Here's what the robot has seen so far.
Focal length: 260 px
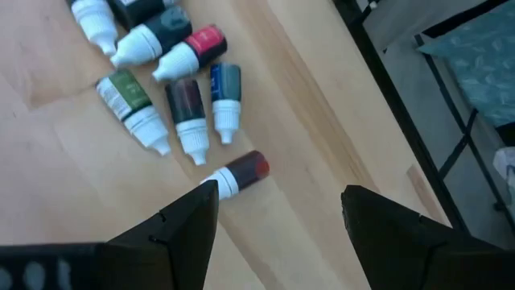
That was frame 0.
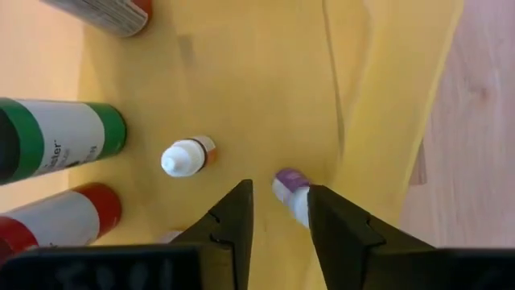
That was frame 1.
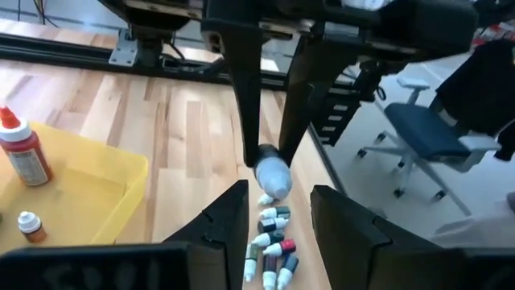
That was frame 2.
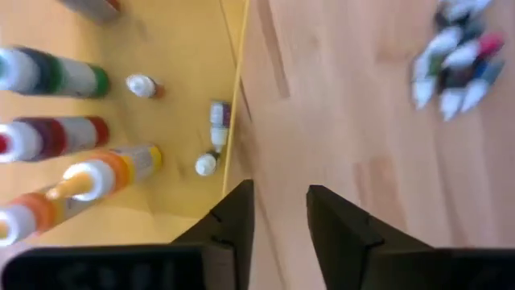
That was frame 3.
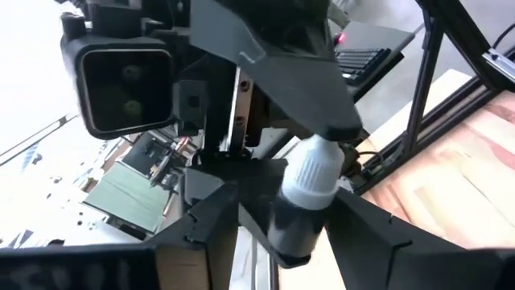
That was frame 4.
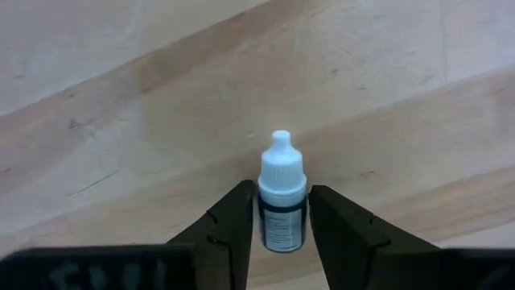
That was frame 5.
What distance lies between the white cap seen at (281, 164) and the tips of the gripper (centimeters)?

Approx. 2.4 cm

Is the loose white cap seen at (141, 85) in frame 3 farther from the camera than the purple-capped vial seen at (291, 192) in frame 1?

Yes

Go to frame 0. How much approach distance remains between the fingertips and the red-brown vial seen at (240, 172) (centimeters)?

Approx. 4.1 cm

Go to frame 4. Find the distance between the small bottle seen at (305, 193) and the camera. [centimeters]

Approx. 7.8 cm

